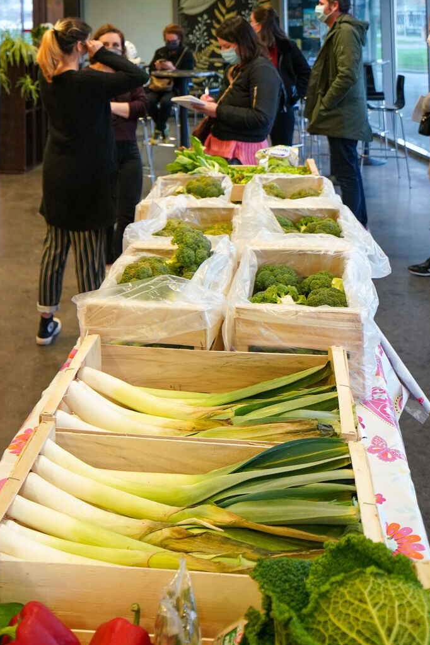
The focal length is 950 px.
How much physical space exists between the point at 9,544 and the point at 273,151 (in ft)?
14.3

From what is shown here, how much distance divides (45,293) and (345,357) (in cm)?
295

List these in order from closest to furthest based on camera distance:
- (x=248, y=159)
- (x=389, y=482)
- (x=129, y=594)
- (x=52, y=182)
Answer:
(x=129, y=594), (x=389, y=482), (x=52, y=182), (x=248, y=159)

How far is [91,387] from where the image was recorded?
6.89 ft

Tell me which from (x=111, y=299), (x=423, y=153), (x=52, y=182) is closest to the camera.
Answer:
(x=111, y=299)

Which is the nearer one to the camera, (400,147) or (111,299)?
(111,299)

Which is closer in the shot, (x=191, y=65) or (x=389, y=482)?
(x=389, y=482)

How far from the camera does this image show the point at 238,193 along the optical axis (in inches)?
166

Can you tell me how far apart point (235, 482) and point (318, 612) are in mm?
551

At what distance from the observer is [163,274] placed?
8.76ft

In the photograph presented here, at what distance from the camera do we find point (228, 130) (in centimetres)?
540

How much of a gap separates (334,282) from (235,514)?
126 centimetres

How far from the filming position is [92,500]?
1613 mm

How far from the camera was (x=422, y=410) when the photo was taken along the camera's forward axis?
10.0 feet

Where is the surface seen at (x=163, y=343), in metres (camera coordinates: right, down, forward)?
(-0.13, 0.06, 2.45)

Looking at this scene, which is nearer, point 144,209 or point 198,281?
point 198,281

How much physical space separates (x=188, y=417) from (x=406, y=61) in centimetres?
1288

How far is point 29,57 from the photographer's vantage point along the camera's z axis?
1078cm

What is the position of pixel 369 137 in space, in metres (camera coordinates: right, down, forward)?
(1.15, -1.37, 7.31)

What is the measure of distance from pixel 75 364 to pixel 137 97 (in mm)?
4502

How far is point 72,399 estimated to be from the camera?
1.94 m

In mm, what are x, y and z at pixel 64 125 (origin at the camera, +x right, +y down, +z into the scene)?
(-695, -906, 4418)

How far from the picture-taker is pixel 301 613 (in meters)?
1.08
